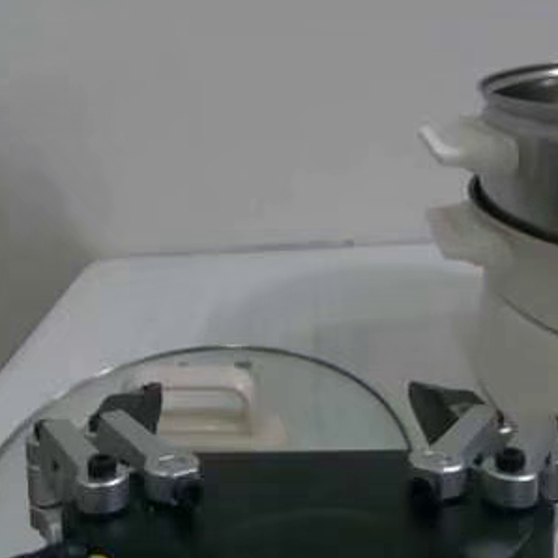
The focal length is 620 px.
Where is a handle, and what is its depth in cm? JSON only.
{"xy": [467, 146], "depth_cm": 36.2}
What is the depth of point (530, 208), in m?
0.35
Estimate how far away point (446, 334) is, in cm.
54.2
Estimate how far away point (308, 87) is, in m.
0.68
